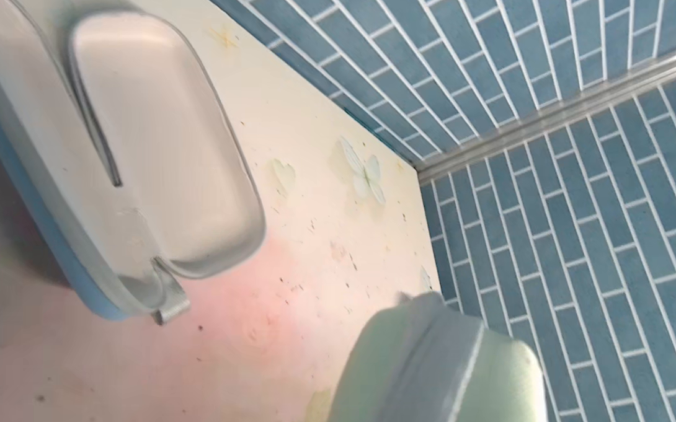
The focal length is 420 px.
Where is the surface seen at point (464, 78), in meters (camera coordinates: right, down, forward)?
(0.195, -0.189, 0.611)

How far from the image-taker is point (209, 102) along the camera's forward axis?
34.7 centimetres

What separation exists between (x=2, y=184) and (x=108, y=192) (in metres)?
0.050

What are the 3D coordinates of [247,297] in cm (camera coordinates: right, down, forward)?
(-6.7, 6.5, 35.8)

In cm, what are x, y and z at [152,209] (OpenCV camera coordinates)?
(-12.0, -0.1, 31.7)

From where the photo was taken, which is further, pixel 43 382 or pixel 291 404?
pixel 291 404

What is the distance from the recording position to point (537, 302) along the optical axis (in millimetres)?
671

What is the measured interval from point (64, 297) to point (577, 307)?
2.182 ft

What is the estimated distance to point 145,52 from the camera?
13.62 inches

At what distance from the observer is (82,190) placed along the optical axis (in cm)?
28.3

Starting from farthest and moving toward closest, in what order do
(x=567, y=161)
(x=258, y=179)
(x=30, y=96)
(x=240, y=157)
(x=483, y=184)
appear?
(x=483, y=184) > (x=567, y=161) > (x=258, y=179) > (x=240, y=157) > (x=30, y=96)

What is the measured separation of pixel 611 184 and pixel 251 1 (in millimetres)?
599

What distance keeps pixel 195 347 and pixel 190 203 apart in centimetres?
9.8

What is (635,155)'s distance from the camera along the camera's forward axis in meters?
0.617

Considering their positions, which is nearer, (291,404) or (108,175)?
(108,175)

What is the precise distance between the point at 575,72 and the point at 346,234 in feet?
1.515

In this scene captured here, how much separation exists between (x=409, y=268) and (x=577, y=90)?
1.377 feet

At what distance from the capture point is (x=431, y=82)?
2.007 ft

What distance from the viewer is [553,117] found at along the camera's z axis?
69.8cm

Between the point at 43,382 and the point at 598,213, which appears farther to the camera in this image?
the point at 598,213

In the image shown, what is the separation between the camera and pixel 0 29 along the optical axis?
27.6 cm

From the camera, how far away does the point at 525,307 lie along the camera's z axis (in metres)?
0.681

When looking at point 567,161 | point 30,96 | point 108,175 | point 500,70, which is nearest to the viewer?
point 30,96
